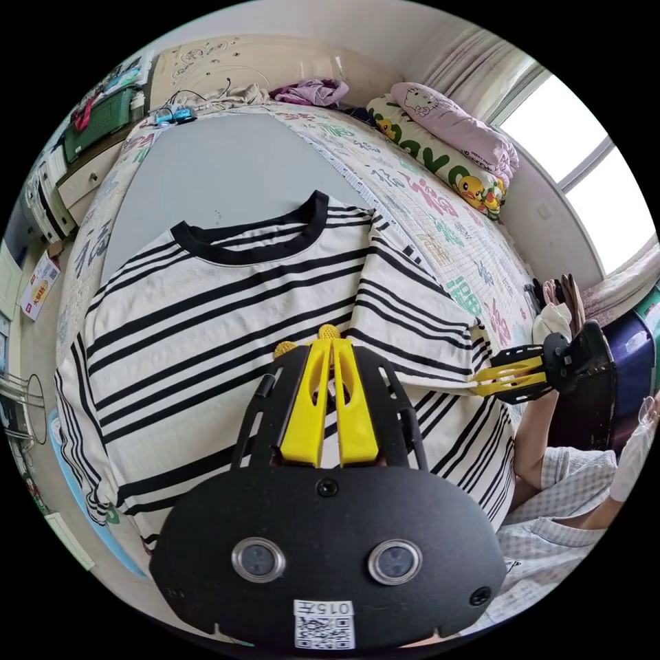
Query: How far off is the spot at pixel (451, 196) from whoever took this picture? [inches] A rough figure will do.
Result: 22
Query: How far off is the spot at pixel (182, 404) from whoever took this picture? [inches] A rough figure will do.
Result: 5
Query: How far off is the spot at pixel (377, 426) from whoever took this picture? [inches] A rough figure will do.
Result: 3
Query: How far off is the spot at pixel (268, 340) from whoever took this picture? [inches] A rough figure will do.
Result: 7
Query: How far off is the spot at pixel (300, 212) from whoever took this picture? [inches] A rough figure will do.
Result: 9
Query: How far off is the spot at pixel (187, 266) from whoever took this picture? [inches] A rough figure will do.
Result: 6
